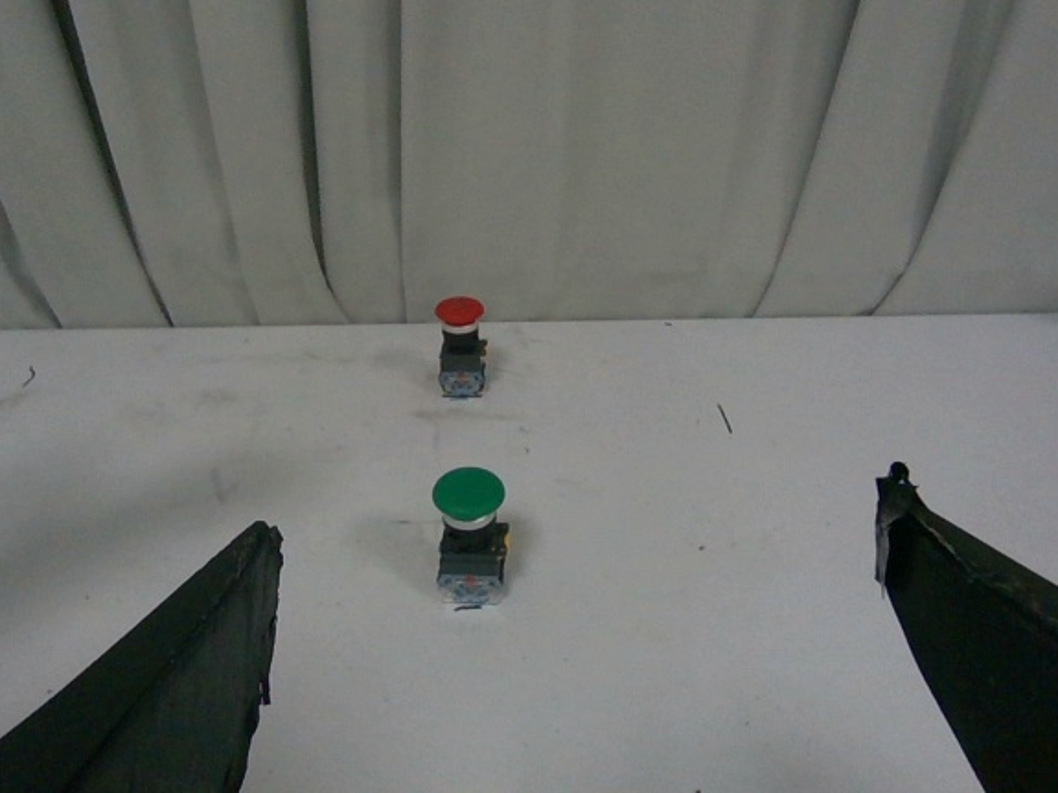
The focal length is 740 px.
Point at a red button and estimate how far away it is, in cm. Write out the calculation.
Position in the image: (457, 346)
Endpoints: (459, 296), (464, 397)
Size in the image = sqrt((464 - 459)**2 + (397 - 296)**2) = 101 px
True size ~ 8.2 cm
Depth = focal length * true size / size in the image = 740 * 8.2 / 101 = 60.1 cm
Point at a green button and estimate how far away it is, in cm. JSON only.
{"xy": [468, 538], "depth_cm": 38.5}
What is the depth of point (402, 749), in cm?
34.6
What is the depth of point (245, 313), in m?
0.694
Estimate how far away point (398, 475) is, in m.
0.515
